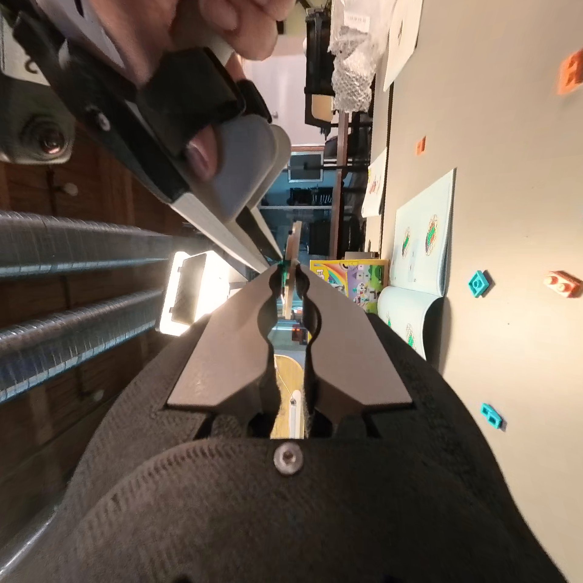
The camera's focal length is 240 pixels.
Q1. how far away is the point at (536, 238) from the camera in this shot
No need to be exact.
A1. It's 6 inches away.

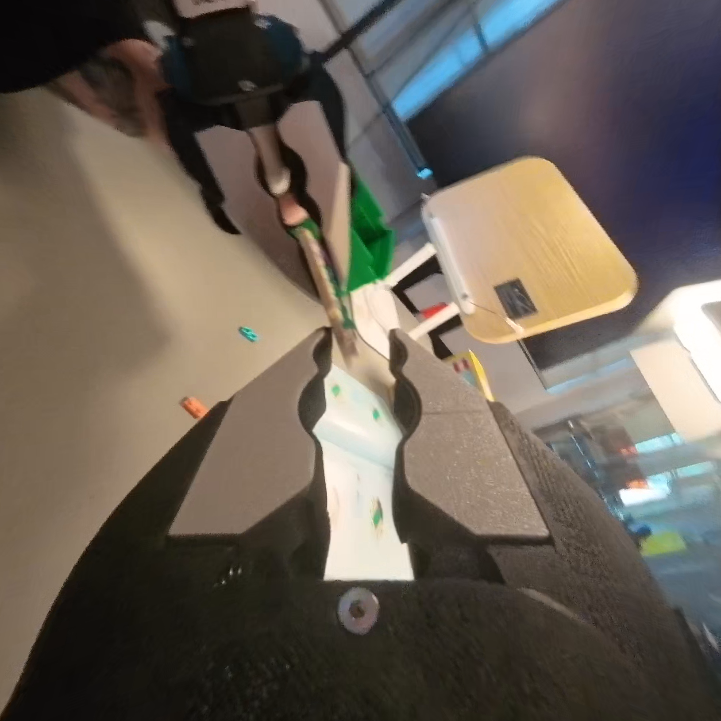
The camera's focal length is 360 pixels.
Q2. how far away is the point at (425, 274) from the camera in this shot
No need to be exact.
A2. It's 72 inches away.

